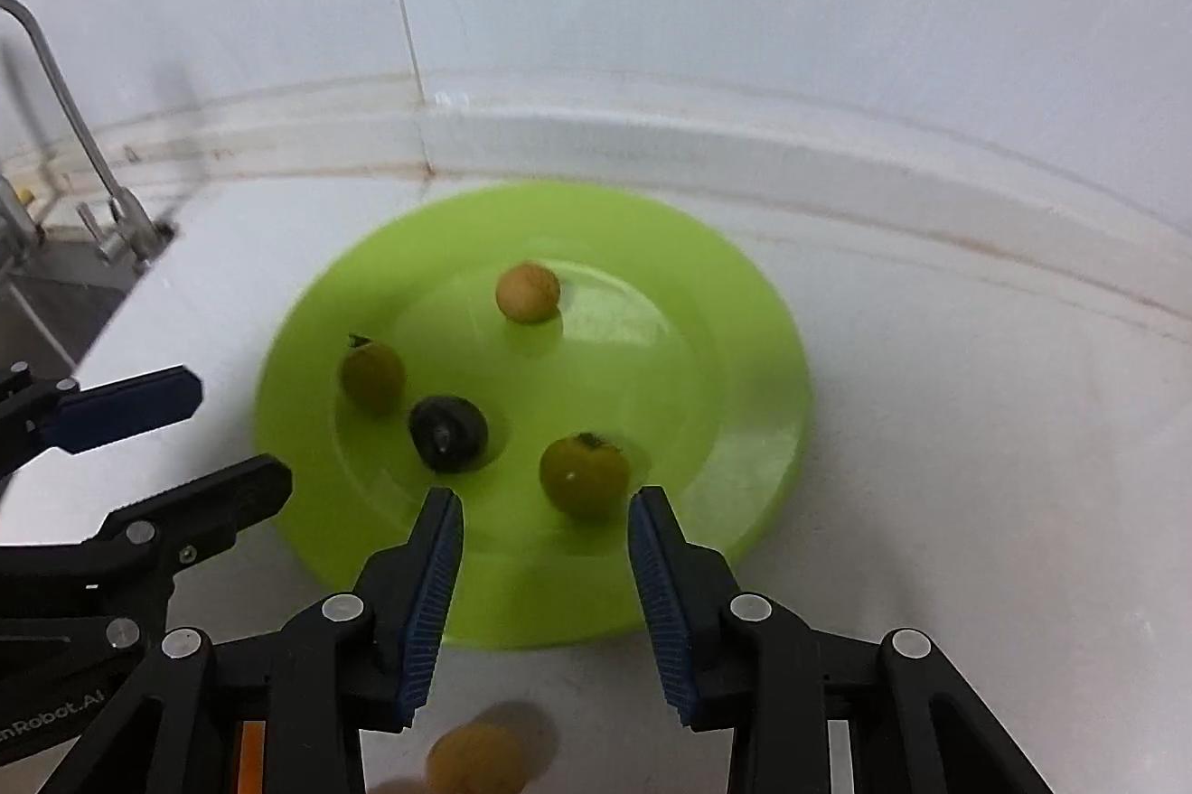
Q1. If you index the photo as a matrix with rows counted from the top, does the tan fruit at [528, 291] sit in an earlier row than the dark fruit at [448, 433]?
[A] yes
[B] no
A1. A

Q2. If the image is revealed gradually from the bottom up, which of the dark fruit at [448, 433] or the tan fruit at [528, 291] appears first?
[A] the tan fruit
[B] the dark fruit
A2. B

